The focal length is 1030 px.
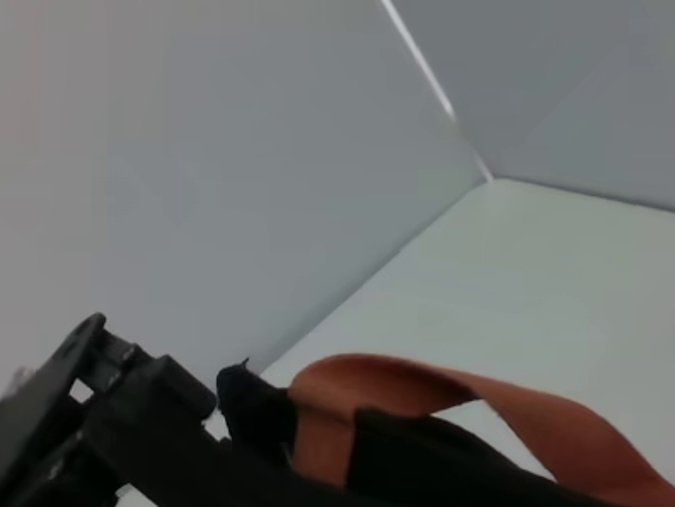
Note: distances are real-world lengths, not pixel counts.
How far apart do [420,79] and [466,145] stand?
7.2 centimetres

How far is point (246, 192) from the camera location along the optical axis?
771 mm

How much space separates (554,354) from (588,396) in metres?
0.053

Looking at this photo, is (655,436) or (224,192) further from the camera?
(224,192)

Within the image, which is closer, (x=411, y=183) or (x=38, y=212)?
(x=38, y=212)

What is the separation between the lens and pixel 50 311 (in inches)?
28.52

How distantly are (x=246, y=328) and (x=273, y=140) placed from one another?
144 millimetres

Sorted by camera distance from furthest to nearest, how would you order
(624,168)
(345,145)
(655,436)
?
(345,145)
(624,168)
(655,436)

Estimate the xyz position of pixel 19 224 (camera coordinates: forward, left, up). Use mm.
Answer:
(704, 207, 19)

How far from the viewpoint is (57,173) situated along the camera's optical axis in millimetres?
707

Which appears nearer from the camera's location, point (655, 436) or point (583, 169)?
point (655, 436)

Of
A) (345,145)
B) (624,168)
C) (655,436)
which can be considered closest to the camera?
(655,436)

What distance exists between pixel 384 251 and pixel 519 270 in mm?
150

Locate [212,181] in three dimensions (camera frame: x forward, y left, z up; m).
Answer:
(0.757, 0.090, 0.052)

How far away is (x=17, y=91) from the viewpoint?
685 millimetres

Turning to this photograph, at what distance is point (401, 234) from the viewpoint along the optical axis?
0.841 meters

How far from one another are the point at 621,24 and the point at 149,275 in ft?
1.222

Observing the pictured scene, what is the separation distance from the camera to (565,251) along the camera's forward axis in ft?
2.310

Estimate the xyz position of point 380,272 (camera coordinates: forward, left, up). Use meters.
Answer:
(0.829, -0.035, -0.015)

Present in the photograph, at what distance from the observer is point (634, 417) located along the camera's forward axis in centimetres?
53.8

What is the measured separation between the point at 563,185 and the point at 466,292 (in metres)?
0.116

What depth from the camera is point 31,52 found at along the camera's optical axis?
2.242 feet

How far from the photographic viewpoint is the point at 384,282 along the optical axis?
81.2cm
